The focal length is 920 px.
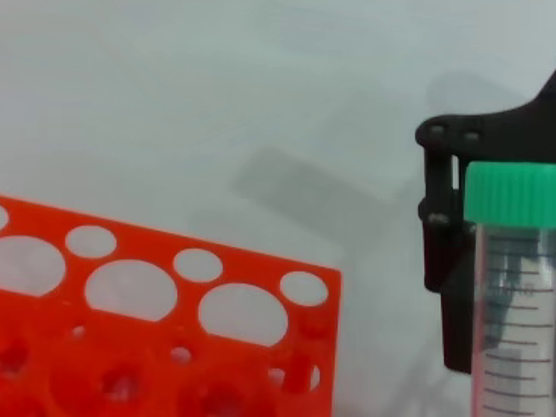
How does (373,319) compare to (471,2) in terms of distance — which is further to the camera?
(471,2)

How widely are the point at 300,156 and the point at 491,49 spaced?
0.666ft

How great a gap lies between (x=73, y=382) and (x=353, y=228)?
0.190 meters

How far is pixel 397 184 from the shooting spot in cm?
48.4

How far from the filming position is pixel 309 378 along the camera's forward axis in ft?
1.034

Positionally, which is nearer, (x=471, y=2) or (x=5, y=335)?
(x=5, y=335)

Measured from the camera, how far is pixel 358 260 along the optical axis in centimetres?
43.3

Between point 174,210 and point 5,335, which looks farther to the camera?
point 174,210

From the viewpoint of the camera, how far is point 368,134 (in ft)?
1.686

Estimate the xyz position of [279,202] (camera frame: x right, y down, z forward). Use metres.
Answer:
(0.001, -0.003, 0.453)

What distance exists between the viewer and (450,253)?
0.268 meters

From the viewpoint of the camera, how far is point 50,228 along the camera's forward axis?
0.335m

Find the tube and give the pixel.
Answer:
(518, 385)

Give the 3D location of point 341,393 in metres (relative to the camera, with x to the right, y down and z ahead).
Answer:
(0.025, 0.074, 0.371)

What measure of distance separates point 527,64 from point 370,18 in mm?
108

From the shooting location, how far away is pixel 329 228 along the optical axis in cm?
44.6

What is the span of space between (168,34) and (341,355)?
0.828 feet

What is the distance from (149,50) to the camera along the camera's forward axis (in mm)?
534
